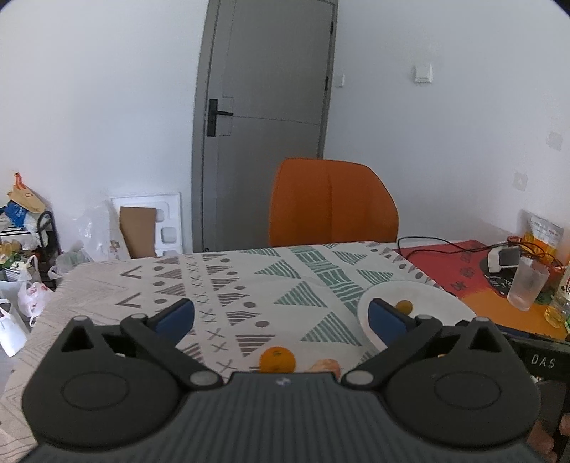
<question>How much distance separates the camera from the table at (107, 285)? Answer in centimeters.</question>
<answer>36.2</answer>
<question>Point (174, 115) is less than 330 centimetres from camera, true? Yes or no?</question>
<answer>yes</answer>
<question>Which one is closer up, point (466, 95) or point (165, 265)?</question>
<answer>point (165, 265)</answer>
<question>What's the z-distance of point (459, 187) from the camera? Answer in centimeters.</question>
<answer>84.2</answer>
